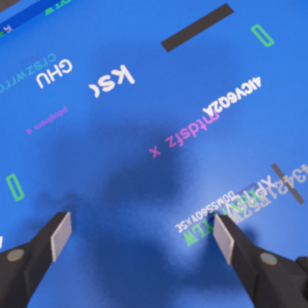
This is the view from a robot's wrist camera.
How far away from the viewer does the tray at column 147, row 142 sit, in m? 0.120
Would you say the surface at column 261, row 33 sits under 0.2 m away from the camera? yes
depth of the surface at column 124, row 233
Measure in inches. 4.4
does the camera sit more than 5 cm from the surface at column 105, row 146 yes
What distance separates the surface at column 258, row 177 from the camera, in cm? 11.4
